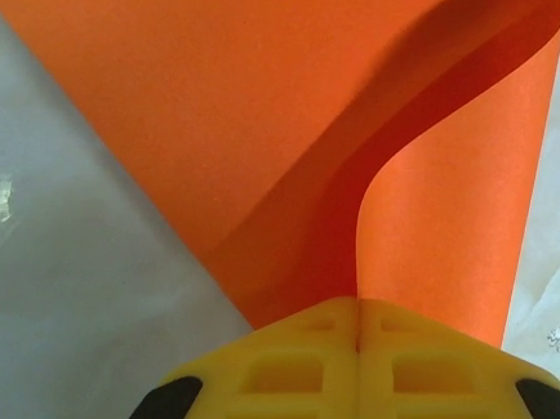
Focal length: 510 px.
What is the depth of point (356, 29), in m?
0.10
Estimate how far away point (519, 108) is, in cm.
11.8
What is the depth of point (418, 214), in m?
0.11
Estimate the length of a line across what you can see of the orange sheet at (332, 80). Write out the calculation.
True size ≈ 10.6 cm
Edge pixels: (40, 60), (549, 96)
Apparent size = √((549 - 40)² + (96 - 60)²) = 510 px
